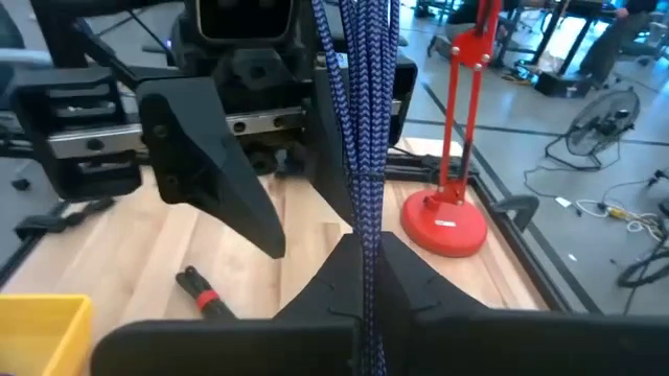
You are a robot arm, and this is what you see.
Operator: distance camera pixel <220, 314>
A. 0.6 metres
B. 0.4 metres
Robot: B
Operator: what depth is pixel <572, 171> at
A. 1.6 metres
B. 2.6 metres
Robot: B
Operator: Pixel <468, 247> is how far from the camera?
A. 3.6 metres
B. 1.9 metres
C. 1.0 metres
D. 0.5 metres
Robot: D
Operator: distance from pixel <220, 314> to pixel <572, 171>?
A. 4.5 metres
B. 3.0 metres
Robot: B
Operator: does pixel <626, 92> sit further than 2 metres away from the lens
A. Yes
B. No
Robot: A
